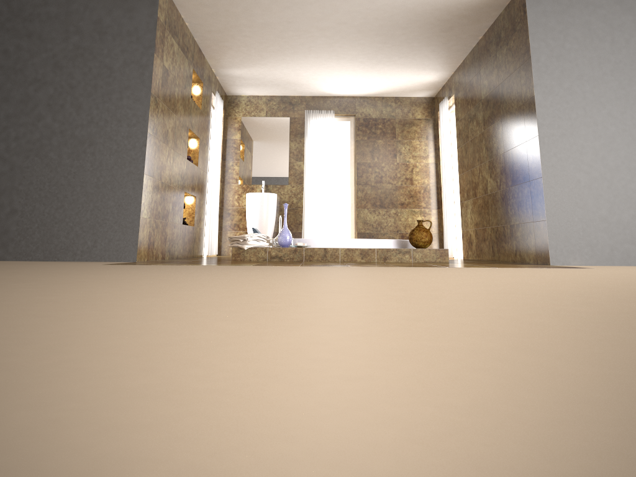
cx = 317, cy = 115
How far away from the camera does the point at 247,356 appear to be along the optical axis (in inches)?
23.8

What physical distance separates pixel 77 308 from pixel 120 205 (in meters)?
3.58

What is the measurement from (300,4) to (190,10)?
116 centimetres

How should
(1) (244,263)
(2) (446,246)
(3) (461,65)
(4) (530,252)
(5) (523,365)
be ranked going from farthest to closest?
1. (2) (446,246)
2. (3) (461,65)
3. (4) (530,252)
4. (1) (244,263)
5. (5) (523,365)

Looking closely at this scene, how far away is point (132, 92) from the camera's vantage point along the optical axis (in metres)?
4.66

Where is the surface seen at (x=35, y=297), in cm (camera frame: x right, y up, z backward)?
(-67, -43, -127)

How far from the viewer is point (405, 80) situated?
781 centimetres

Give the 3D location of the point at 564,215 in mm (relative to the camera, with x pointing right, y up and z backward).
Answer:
(2039, -832, -4432)

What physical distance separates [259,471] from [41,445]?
0.47ft

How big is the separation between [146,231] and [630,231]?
13.2 ft

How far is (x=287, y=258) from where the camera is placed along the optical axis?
4932mm

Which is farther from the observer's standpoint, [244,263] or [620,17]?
[620,17]

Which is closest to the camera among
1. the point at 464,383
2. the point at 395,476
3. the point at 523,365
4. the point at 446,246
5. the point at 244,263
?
the point at 395,476

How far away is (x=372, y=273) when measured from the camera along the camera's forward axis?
8.75 ft

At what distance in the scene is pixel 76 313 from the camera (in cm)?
99

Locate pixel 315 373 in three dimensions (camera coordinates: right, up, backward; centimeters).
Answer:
(0, -25, -53)

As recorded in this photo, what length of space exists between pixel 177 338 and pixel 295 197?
7591mm

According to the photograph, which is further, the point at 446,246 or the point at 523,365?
the point at 446,246

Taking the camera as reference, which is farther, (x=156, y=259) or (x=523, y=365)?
(x=156, y=259)

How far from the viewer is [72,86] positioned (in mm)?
4675

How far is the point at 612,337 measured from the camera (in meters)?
0.76

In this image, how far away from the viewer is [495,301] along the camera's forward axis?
4.19ft

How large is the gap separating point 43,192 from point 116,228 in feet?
2.27
